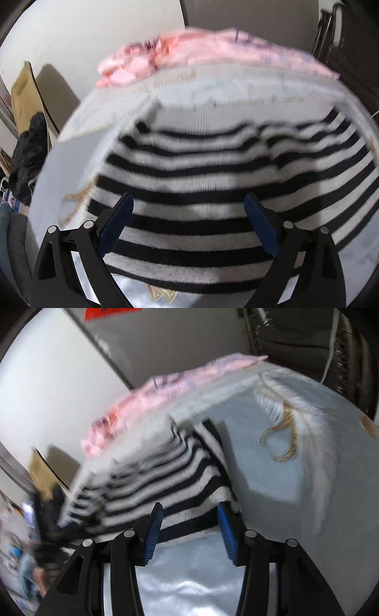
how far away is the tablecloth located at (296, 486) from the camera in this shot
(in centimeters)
13 centimetres
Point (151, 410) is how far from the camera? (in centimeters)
51 centimetres
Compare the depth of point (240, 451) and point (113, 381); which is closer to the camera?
Point (240, 451)
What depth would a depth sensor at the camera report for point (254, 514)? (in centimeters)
14 centimetres
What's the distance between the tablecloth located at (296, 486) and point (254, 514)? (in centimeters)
6 centimetres
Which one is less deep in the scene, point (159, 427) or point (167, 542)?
Point (167, 542)
